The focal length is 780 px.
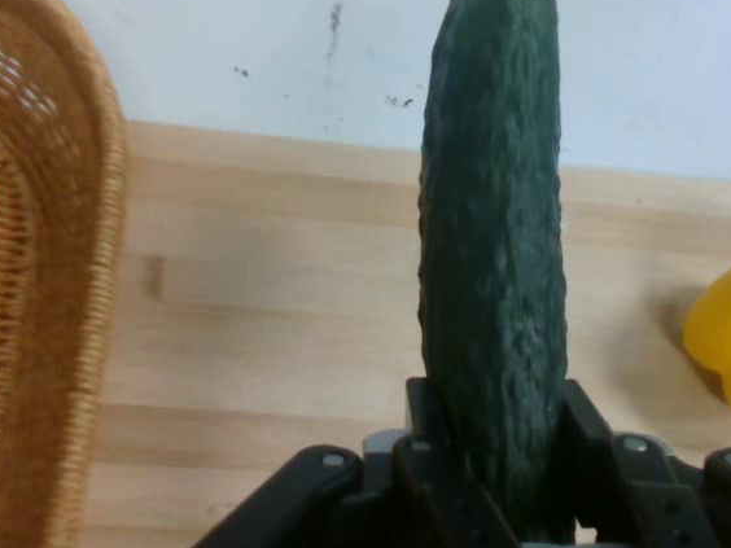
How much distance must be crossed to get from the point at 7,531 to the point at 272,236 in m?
0.162

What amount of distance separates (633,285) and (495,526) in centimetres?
30.5

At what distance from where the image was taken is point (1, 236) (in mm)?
338

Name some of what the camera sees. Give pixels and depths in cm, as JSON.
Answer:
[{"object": "cucumber", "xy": [493, 254], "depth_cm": 15.1}]

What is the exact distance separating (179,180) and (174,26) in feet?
0.309

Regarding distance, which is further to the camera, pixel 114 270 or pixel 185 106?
pixel 185 106

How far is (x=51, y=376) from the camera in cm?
29.6

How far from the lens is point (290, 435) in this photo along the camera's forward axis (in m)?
0.333

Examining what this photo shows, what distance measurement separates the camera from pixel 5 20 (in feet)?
1.069

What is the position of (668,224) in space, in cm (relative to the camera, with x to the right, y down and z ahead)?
(15.4, -2.5, 40.3)

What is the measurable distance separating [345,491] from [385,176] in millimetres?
273

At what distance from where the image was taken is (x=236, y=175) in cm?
37.5

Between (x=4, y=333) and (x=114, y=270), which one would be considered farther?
(x=4, y=333)

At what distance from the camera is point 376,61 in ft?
1.384

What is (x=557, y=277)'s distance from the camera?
158 mm

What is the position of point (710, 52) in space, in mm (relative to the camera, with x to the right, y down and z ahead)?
(199, -128, 456)

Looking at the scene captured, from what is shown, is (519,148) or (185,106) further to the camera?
(185,106)

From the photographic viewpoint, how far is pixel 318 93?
41.0 centimetres
